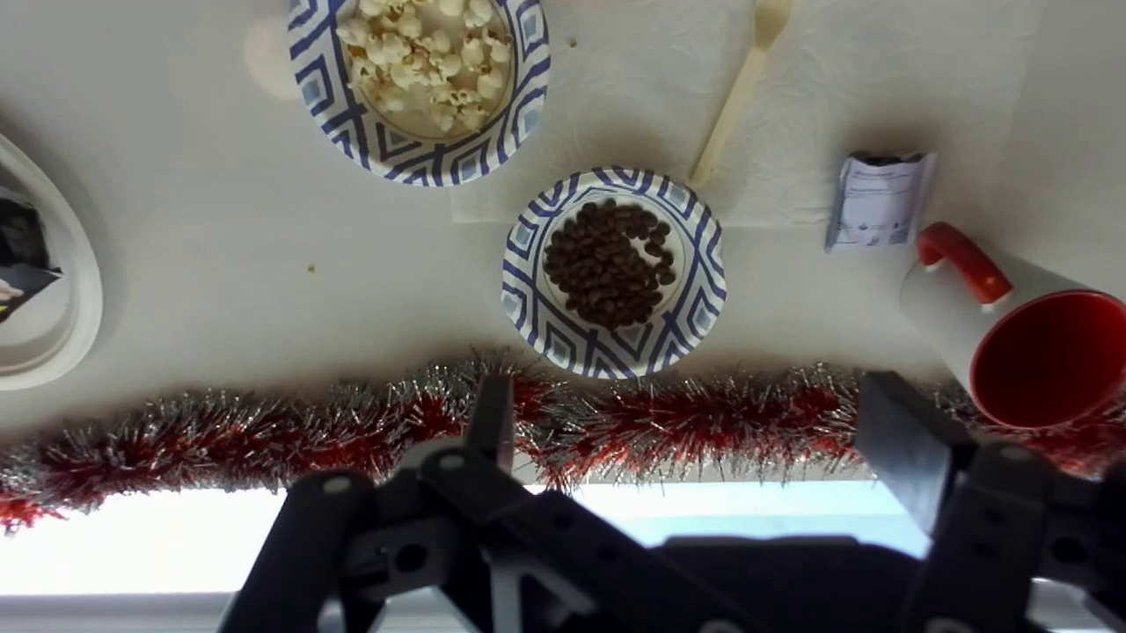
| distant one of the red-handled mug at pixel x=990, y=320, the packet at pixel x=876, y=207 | The packet |
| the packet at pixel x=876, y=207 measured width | 0.061m |
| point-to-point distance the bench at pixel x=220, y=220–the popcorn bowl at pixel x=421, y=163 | 0.165m |
